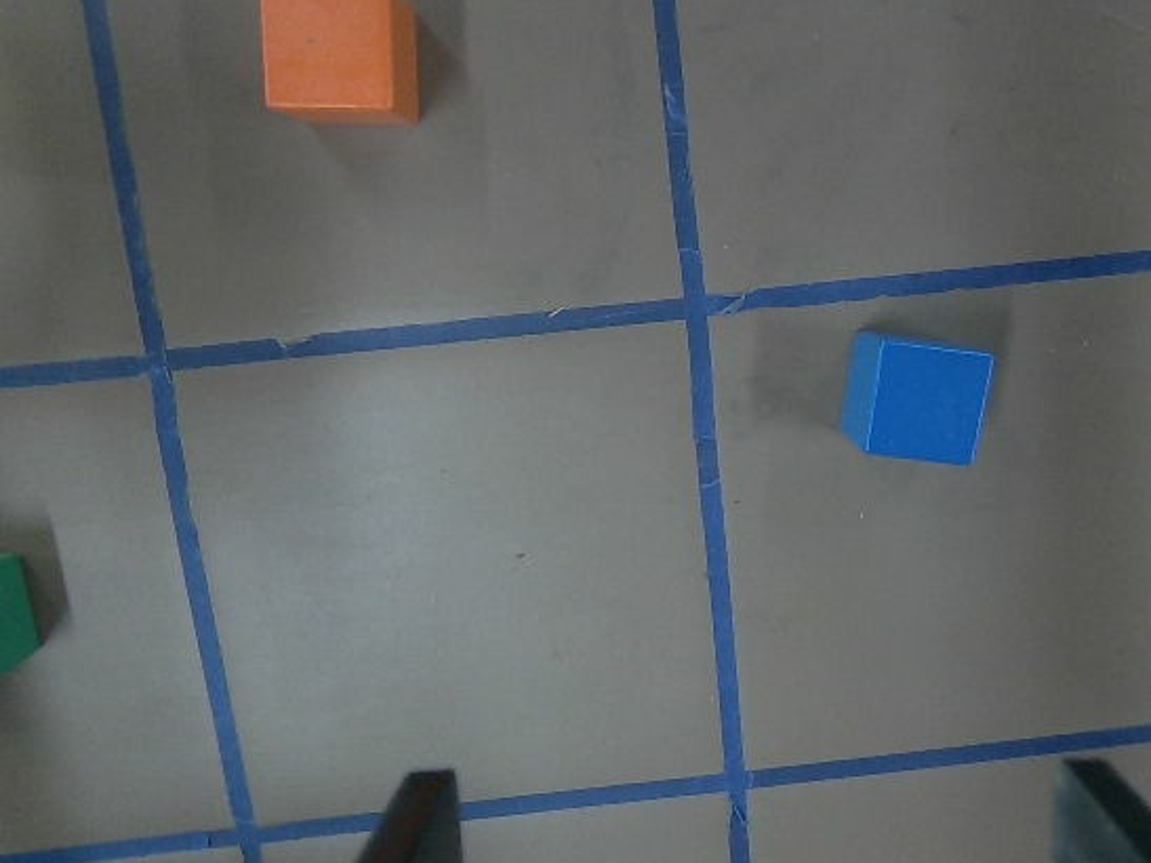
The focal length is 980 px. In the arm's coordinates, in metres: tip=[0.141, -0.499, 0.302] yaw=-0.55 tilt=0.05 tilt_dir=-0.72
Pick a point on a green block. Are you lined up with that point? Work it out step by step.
Green block: at (15, 611)
Where the gripper would land: (675, 479)
Offset right in the image ≈ -0.306 m
Offset up in the image ≈ -0.052 m
Image right, in the arm's axes = (cos(yaw), sin(yaw)) = (cos(-0.55), sin(-0.55)) = (0.853, -0.523)
Image up, in the arm's axes = (-sin(yaw), cos(yaw)) = (0.523, 0.853)
Move = offset right · image right + offset up · image up = -0.306 · (0.853, -0.523) + (-0.052) · (0.523, 0.853) = (-0.288, 0.116) m
New position = tip + move = (0.141, -0.499) + (-0.288, 0.116) = (-0.147, -0.383) m
Length of the move = √((-0.288)² + 0.116²) = 0.310 m
Lined up (within 0.02 m)? 0.310 ≥ 0.02, so no
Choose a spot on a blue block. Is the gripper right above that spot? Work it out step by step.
Blue block: at (914, 392)
Where the gripper would land: (675, 479)
Offset right in the image ≈ 0.099 m
Offset up in the image ≈ 0.043 m
Image right, in the arm's axes = (cos(yaw), sin(yaw)) = (cos(-0.55), sin(-0.55)) = (0.853, -0.523)
Image up, in the arm's axes = (-sin(yaw), cos(yaw)) = (0.523, 0.853)
Move = offset right · image right + offset up · image up = 0.099 · (0.853, -0.523) + 0.043 · (0.523, 0.853) = (0.107, -0.015) m
New position = tip + move = (0.141, -0.499) + (0.107, -0.015) = (0.248, -0.514) m
Length of the move = √(0.107² + (-0.015)²) = 0.108 m
Lined up (within 0.02 m)? 0.108 ≥ 0.02, so no
